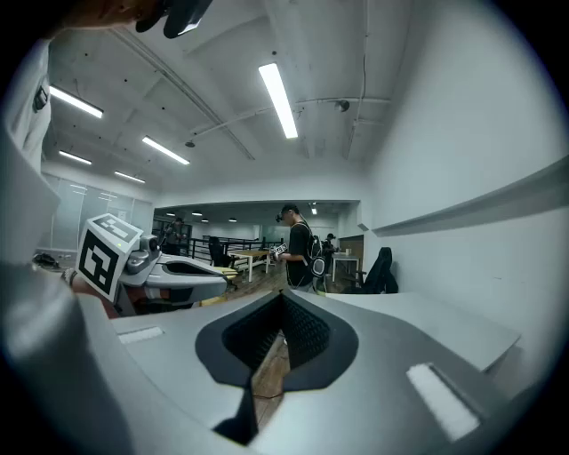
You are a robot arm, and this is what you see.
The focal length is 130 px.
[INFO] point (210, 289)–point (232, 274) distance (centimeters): 169
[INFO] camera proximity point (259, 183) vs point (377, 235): point (377, 235)
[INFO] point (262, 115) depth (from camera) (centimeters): 201
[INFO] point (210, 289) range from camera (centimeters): 16
